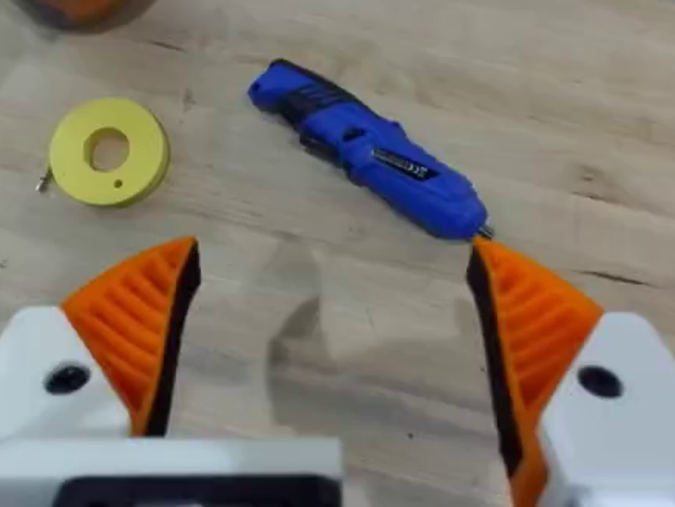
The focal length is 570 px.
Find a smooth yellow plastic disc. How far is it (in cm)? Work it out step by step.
Position in the image: (115, 187)
Edges: (50, 151), (169, 151)
Apparent size = 169 - 50 = 119 px
True size ~ 9.3 cm
Distance from the camera = focal length * true size / apparent size = 570 * 9.3 / 119 = 44.5 cm
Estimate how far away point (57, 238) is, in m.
0.445
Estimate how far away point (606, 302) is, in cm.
43.7
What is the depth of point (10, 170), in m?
0.457
